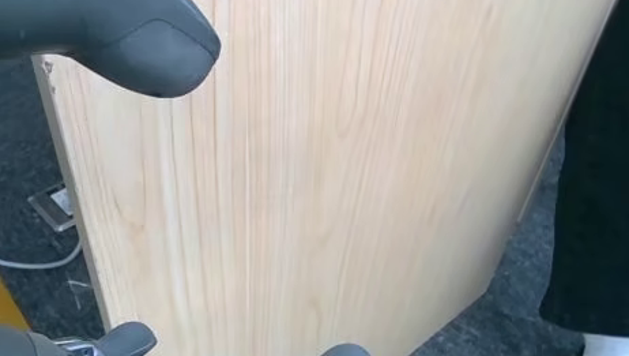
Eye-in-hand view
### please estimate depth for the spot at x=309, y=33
38.5 centimeters

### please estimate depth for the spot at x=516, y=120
66.2 centimeters

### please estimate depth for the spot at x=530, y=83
63.7 centimeters

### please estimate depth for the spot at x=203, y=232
40.8 centimeters

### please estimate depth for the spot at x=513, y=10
53.9 centimeters

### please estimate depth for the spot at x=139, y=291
39.1 centimeters

